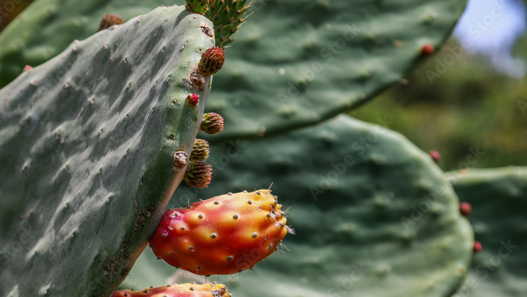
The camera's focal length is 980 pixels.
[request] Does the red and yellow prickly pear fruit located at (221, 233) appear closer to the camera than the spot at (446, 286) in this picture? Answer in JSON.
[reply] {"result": true}
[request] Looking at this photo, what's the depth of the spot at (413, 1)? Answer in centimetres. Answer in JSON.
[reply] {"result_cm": 74}
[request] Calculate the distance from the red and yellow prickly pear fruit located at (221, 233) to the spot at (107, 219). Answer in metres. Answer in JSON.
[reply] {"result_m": 0.06}
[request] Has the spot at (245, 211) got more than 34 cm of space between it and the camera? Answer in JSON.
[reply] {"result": true}
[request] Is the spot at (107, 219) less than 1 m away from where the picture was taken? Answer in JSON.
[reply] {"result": true}
